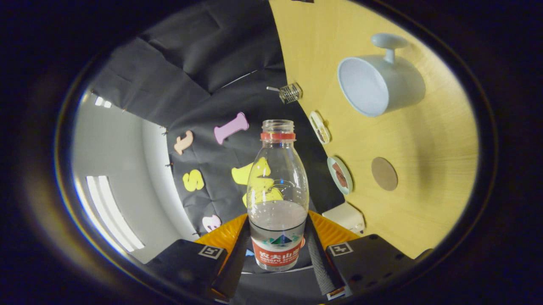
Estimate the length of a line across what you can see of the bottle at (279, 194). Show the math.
True span ≈ 5.4 cm
Edges: (246, 197), (308, 193)
Span in the image = √((308 − 246)² + (197 − 193)²) = 62 px
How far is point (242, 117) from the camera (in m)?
0.93
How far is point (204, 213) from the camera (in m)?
1.03
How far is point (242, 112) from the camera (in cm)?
94.1
